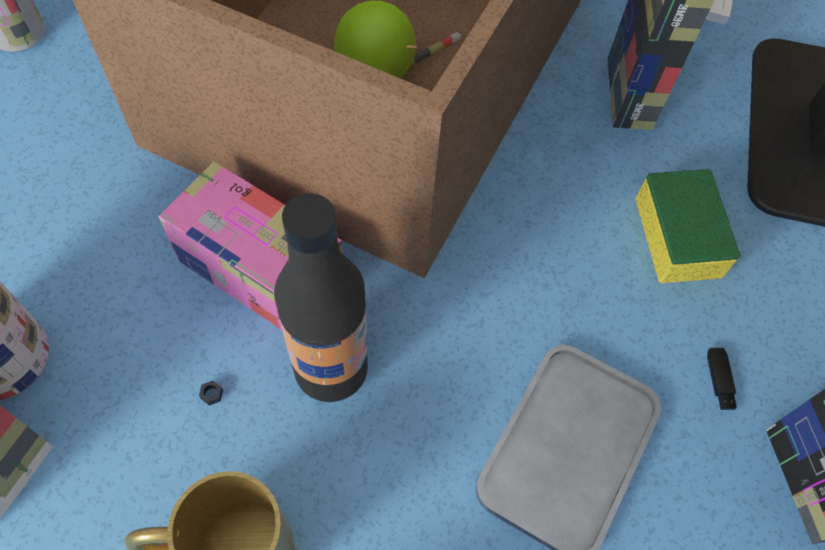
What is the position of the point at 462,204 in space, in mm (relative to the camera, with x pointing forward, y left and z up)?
(713, -45, 62)

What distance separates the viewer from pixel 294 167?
2.096 feet

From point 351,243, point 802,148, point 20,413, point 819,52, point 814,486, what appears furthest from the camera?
point 819,52

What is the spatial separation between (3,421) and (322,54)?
1.066ft

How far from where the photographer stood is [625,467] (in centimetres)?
61.7

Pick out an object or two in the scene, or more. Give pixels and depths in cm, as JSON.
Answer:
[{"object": "sponge", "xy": [686, 226], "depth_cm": 67.8}, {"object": "tray", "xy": [569, 451], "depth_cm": 62.1}]

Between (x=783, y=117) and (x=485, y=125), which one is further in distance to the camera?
(x=783, y=117)

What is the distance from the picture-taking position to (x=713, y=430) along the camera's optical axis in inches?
25.08

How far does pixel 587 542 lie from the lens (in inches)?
23.22

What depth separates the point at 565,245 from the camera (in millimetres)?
712

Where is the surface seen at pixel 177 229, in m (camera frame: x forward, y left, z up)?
(0.621, 0.183, 0.036)

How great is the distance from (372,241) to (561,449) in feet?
0.756

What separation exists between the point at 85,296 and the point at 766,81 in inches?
26.63

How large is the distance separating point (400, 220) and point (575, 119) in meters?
0.252

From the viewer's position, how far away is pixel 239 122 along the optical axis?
0.622 m

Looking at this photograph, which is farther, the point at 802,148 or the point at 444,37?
the point at 444,37

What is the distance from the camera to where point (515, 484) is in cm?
60.8

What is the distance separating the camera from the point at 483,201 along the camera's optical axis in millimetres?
731
